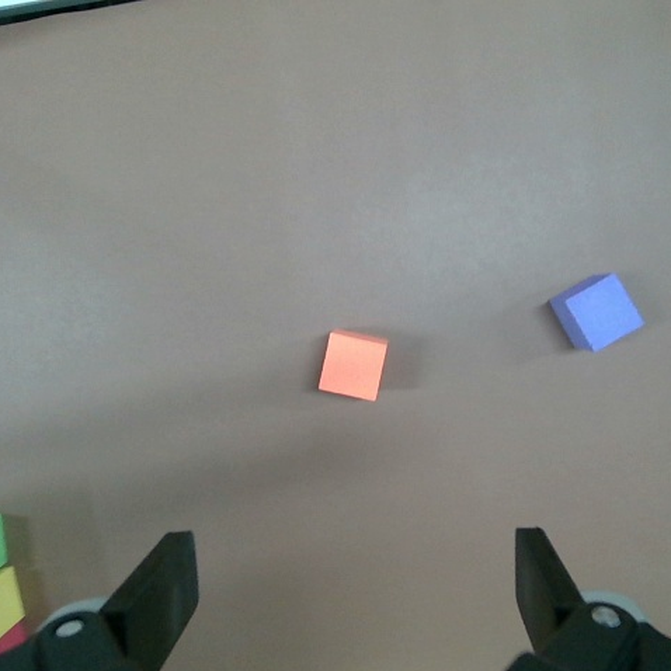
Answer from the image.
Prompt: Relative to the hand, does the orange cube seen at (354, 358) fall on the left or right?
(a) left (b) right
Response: (a)

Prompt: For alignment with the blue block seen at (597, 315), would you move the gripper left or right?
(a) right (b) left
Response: (a)

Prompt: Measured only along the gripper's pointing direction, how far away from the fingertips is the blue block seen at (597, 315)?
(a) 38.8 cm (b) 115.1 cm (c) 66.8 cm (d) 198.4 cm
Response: (a)

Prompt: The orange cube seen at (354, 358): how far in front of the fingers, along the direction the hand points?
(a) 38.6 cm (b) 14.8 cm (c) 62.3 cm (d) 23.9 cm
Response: (a)

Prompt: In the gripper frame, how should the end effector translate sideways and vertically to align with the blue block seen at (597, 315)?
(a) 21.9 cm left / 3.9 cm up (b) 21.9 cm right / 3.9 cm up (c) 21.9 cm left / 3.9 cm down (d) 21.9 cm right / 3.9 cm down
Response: (b)

